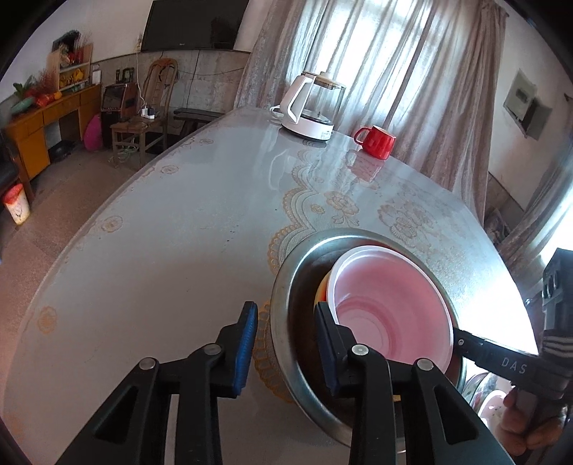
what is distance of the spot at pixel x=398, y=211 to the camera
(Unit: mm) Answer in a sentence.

I'd say 371 millimeters.

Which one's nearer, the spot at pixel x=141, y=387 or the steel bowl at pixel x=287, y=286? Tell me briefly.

The spot at pixel x=141, y=387, I think.

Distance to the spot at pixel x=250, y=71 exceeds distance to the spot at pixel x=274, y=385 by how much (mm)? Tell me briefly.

1127 millimeters, approximately.

